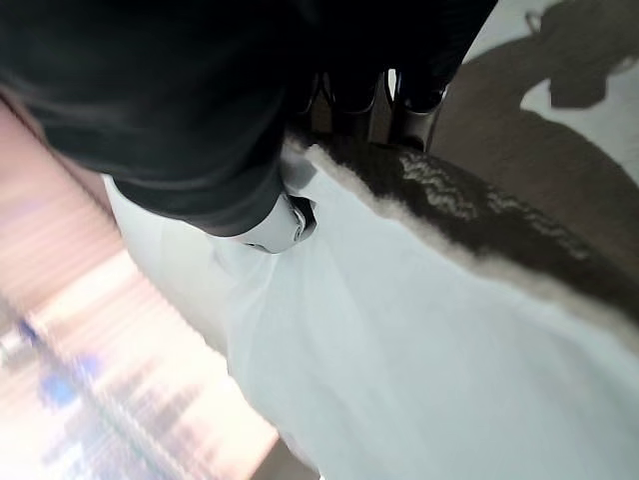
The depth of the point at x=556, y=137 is 0.181 meters.
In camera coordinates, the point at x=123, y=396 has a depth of 1.136 meters.
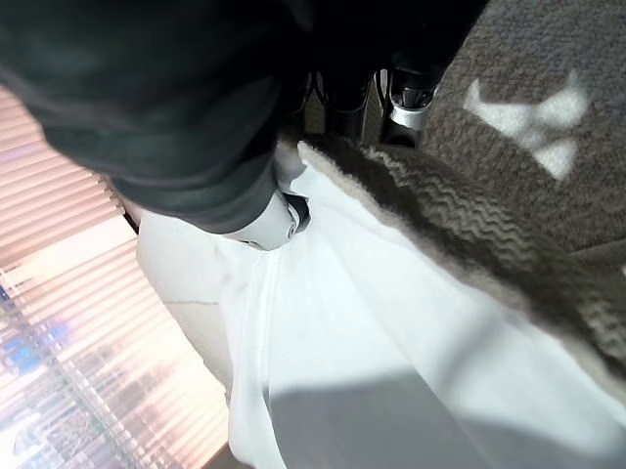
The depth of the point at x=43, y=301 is 1.029 meters.
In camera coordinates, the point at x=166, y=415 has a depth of 1.158 meters.
